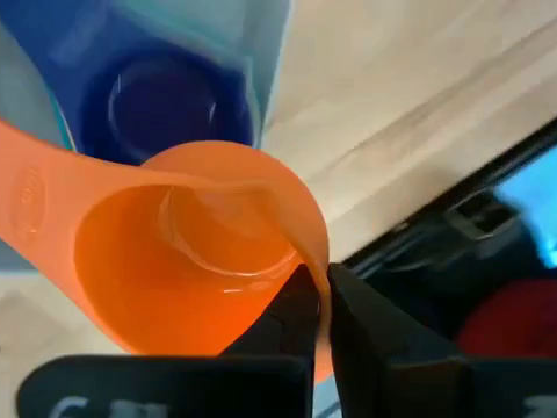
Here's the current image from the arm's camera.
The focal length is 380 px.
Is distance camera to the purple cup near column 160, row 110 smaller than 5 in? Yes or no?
no
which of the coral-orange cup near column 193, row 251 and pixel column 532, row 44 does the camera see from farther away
pixel column 532, row 44
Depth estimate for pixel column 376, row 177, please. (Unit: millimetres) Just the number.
323
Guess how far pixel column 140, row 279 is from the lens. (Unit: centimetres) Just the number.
12.6
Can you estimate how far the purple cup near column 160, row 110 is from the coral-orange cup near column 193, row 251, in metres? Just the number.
0.119
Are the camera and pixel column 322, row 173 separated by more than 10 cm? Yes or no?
yes
